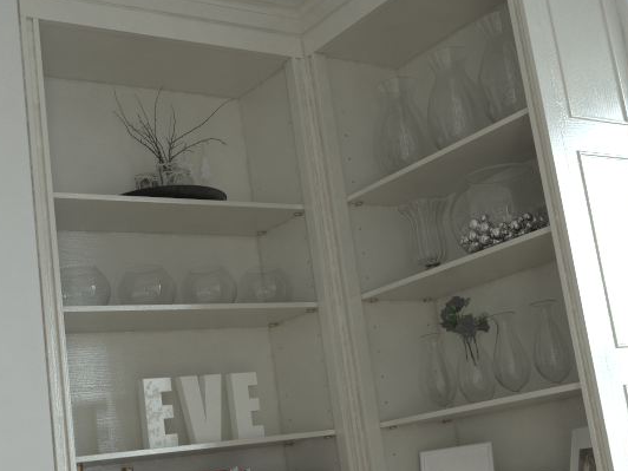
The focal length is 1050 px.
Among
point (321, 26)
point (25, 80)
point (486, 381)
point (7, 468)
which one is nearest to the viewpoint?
point (7, 468)

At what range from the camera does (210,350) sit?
348cm

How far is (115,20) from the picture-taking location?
124 inches

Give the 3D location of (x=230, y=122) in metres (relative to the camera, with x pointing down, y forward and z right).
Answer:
(-0.41, 3.78, -0.30)

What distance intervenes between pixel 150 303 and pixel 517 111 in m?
1.20

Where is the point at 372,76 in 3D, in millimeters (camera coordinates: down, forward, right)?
(-556, 3663, 204)

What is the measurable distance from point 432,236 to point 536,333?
1.64 feet

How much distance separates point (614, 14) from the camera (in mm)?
2959

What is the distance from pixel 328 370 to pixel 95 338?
0.74 m

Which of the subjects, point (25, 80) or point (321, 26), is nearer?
point (25, 80)

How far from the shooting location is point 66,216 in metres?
3.14

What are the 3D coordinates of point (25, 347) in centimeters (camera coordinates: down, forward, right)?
(29, 273, -75)

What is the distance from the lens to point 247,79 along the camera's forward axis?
3660mm

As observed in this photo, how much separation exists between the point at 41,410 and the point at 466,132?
57.9 inches

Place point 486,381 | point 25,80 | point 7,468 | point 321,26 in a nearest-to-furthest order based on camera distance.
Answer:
point 7,468 < point 25,80 < point 486,381 < point 321,26

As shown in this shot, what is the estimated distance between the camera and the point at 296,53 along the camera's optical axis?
3529mm

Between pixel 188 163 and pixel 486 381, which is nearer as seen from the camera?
pixel 486 381

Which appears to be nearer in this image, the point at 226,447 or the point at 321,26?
the point at 226,447

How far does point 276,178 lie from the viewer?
361 centimetres

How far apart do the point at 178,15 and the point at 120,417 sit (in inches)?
49.7

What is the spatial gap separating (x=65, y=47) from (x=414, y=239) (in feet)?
4.03

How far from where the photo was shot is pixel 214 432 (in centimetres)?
313

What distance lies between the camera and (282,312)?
3.37 metres
